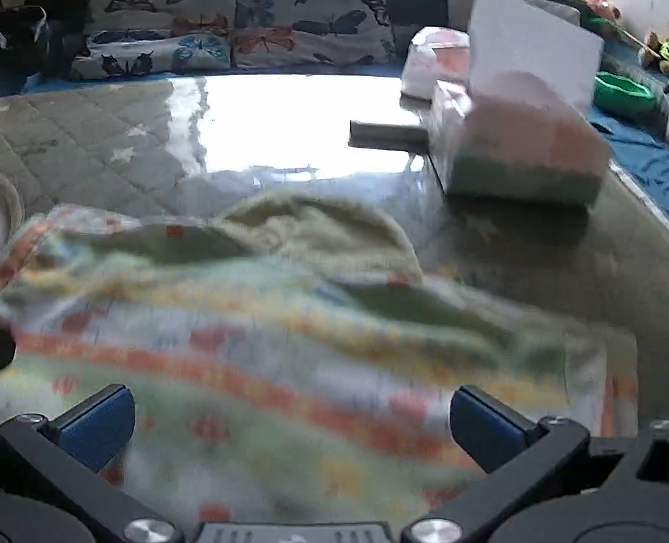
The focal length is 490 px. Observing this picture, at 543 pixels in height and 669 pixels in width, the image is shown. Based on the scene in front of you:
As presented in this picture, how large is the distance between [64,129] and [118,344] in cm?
32.0

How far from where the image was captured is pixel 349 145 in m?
0.383

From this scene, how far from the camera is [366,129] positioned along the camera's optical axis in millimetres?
395

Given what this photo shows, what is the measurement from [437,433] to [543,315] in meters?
0.107

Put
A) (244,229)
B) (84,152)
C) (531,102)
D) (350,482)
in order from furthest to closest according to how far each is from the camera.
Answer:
(84,152)
(531,102)
(244,229)
(350,482)

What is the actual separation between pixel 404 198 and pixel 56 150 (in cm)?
29.2

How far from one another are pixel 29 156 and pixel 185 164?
15.3 centimetres

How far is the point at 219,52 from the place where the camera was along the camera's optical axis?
157.8 centimetres

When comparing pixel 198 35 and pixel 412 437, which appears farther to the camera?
pixel 198 35

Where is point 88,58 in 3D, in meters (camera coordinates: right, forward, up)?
(-0.869, 1.474, 0.772)

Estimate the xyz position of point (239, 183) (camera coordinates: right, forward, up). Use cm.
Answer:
(-6.5, 32.7, 6.1)

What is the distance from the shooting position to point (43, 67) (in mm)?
1374

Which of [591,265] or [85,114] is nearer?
[591,265]

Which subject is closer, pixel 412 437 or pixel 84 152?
pixel 412 437

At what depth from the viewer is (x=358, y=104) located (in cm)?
45.9

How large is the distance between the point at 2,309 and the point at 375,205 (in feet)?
0.751

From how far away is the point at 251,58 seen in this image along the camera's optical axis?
5.305 feet

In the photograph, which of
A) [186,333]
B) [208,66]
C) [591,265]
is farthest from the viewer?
[208,66]

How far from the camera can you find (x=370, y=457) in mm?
154

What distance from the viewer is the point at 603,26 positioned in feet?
5.857

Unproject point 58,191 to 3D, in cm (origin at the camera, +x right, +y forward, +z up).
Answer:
(-19.9, 31.0, 5.8)

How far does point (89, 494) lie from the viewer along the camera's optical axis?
0.196 feet
